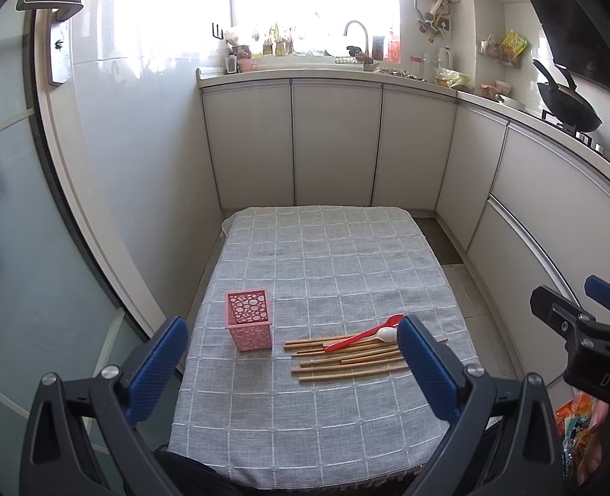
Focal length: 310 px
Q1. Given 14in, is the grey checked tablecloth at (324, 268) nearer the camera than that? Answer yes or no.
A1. No.

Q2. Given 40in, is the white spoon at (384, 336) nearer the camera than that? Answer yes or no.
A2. Yes.

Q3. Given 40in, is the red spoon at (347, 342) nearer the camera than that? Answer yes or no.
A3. Yes.

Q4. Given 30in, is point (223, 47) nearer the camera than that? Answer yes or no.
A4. No.

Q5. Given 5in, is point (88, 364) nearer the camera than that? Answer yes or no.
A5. No.

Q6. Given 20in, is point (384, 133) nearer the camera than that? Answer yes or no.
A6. No.

